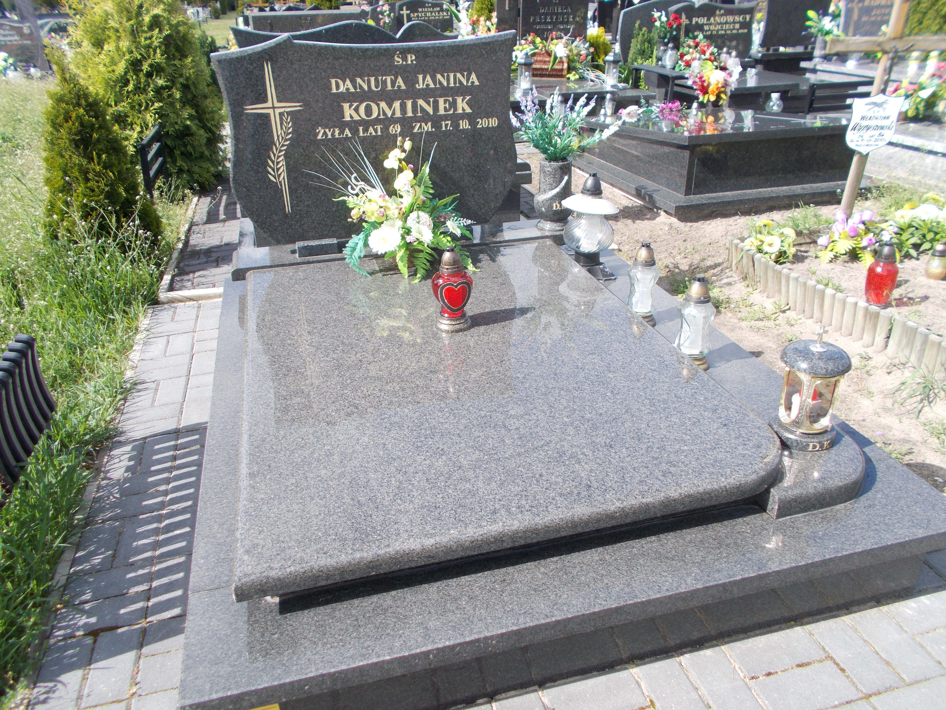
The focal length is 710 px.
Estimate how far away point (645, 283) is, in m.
2.407
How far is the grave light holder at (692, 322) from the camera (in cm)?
210.5
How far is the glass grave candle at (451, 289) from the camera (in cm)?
217.5
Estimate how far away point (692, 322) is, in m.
2.047
